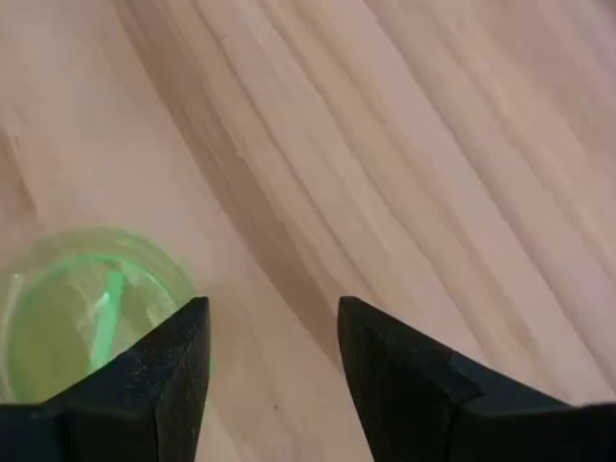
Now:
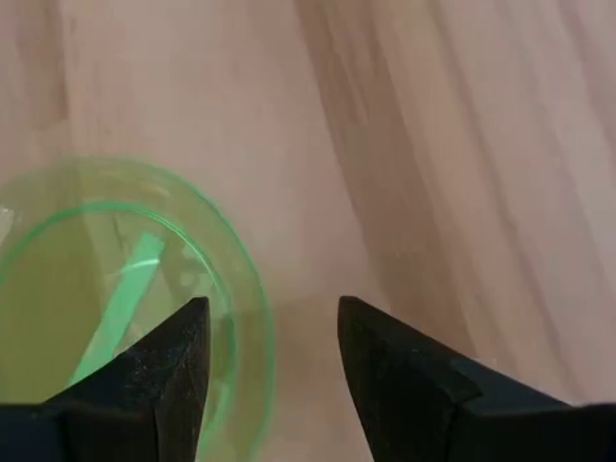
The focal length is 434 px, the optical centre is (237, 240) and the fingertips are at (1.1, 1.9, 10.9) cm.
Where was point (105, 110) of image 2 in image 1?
[59, 198]
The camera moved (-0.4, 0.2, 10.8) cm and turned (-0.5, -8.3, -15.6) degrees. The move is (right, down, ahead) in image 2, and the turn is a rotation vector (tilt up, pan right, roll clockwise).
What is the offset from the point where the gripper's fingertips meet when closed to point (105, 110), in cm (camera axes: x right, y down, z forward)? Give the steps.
Match in image 1: (59, 198)
Lens distortion: small
Corrected for the turn = (59, 198) rotated by (0.5, 8.3, 15.6) degrees = (145, 160)
Disparity in y = 160 - 110 = 50 px
Pixels from centre = 160 - 240 = -80 px
Depth = (focal length · move down - pixels from centre · move ahead) / disparity = (434 · 0.2 - (-80) · 10.8) / 50 = (86.8 - (-864)) / 50 = 950.8 / 50 = 19.0 cm
Right of the camera = (x - centre x) · depth / focal length = (105 - 237) · 19.0 / 434 = -5.8 cm
Down from the camera = (y - centre y) · depth / focal length = (110 - 240) · 19.0 / 434 = -5.7 cm
Offset = (right, down, depth) - fingertips = (-5.8, -5.7, 19.0) - (1.1, 1.9, 10.9) = (-6.9, -7.6, 8.1) cm
Between the fingers? no
